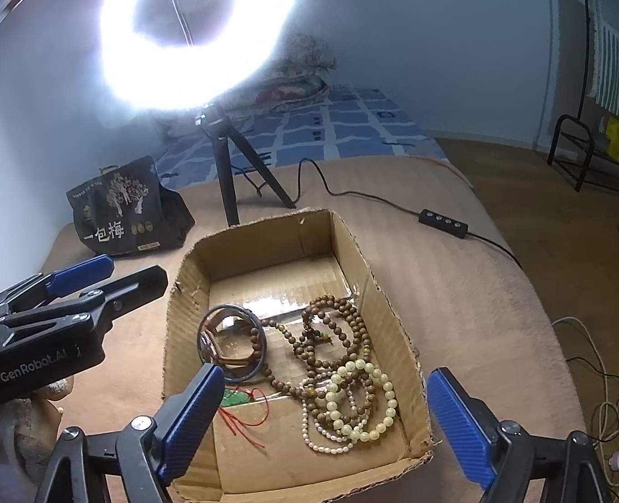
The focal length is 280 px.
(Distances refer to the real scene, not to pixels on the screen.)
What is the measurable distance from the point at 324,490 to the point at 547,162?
200.6 centimetres

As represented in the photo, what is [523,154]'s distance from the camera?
4.317 ft

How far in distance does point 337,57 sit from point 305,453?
1581 mm

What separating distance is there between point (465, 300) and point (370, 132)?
1.966 feet

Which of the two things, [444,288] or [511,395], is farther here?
[444,288]

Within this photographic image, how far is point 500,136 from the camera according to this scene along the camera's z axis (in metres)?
1.41

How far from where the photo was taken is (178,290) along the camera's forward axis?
0.831ft

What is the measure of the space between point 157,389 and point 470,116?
1881 millimetres

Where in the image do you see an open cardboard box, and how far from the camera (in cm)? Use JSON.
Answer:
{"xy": [385, 309], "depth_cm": 20.8}

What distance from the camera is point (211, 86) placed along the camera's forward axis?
28.3 centimetres

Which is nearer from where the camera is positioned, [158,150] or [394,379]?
[394,379]

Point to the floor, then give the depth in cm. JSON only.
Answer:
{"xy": [518, 192], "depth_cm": 100.4}

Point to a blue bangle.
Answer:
(260, 364)

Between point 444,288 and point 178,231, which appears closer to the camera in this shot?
point 444,288

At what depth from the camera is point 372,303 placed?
22.8 centimetres

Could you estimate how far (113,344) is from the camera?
285mm

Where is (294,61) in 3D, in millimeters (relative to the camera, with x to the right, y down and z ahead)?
(-63, -703, 858)

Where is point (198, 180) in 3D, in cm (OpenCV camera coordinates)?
(-26.5, -17.6, 62.3)

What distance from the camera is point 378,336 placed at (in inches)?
8.76

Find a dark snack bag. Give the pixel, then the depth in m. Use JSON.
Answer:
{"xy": [125, 209], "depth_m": 0.383}

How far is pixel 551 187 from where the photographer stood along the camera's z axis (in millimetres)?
1024

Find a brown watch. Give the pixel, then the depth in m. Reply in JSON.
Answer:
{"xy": [211, 345], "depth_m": 0.234}

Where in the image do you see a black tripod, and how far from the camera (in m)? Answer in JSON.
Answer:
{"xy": [230, 172], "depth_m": 0.357}
